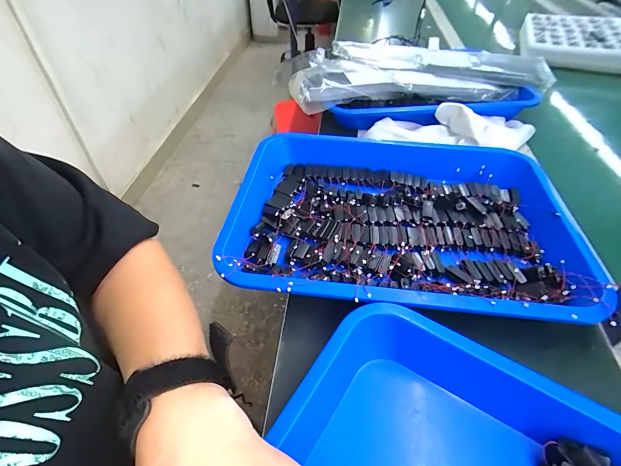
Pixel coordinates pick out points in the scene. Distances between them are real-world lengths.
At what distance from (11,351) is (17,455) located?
5.3cm

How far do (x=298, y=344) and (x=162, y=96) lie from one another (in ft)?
5.672

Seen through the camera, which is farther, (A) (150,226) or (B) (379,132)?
(B) (379,132)

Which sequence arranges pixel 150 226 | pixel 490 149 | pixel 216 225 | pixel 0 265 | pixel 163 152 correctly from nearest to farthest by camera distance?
pixel 0 265
pixel 150 226
pixel 490 149
pixel 216 225
pixel 163 152

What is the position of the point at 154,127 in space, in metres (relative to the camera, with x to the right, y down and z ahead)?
(-0.719, -0.487, 1.579)

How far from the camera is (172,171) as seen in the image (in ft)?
5.614

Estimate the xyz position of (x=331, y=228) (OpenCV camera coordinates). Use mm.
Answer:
(24, -5, 382)

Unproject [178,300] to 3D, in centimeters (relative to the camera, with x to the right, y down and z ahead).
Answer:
(-10.3, 5.3, 26.7)

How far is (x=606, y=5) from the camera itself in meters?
1.207

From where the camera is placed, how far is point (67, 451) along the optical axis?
19.2cm

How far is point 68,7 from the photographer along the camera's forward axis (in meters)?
1.187

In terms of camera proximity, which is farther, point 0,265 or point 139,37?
point 139,37

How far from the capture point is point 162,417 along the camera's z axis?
0.584ft

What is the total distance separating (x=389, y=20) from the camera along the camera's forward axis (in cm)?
129.0

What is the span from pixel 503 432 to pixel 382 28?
4.812 ft

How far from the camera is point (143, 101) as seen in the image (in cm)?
153.6

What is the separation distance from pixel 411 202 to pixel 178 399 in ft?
1.088

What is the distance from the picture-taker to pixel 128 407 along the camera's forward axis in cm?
18.6

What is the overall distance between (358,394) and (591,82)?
95.6cm

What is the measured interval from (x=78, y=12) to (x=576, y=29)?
1.573 metres

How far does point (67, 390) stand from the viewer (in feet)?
0.627

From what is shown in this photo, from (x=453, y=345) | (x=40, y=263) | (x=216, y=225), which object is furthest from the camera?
(x=216, y=225)

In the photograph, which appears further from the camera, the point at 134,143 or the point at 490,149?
the point at 134,143
